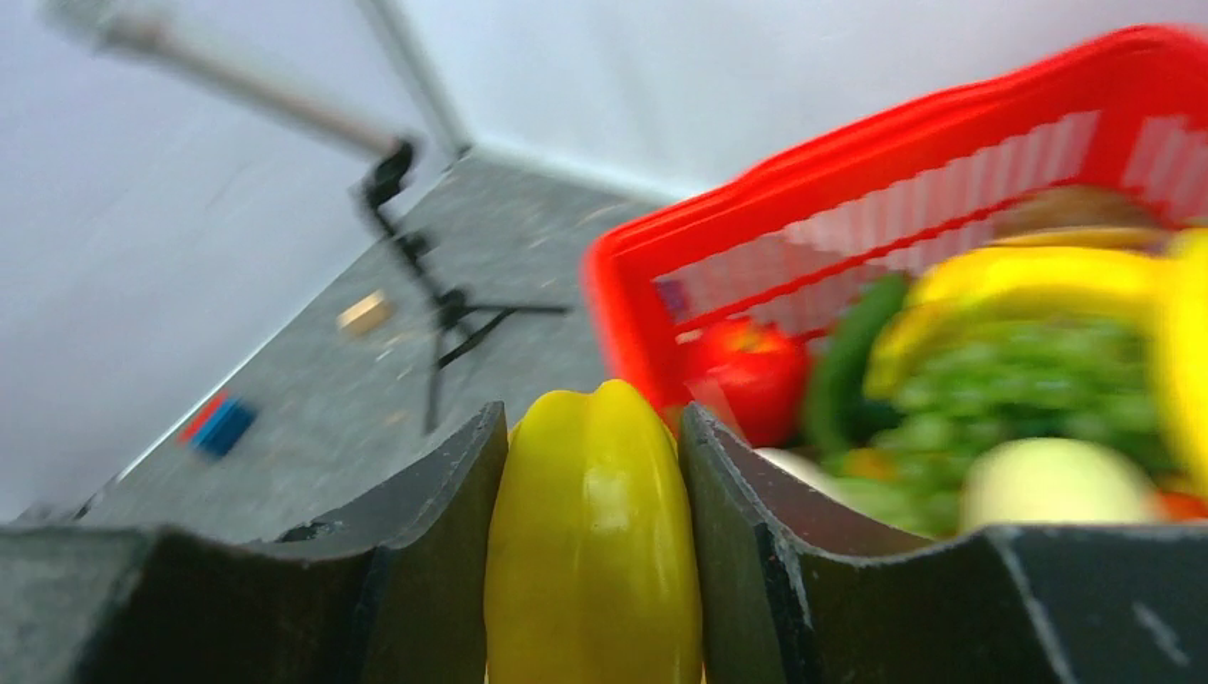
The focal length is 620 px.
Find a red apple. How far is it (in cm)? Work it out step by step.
Position in the image: (744, 355)
Edges: (704, 333), (796, 412)
Size in pixels = √((796 - 704)² + (412 - 333)²) = 121 px
True size ≈ 6.8 cm
Depth = focal length · true size / size in pixels = 620 · 6.8 / 121 = 34.8 cm
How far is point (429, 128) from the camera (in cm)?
93.4
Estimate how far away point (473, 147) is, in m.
0.94
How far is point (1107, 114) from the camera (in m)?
0.33
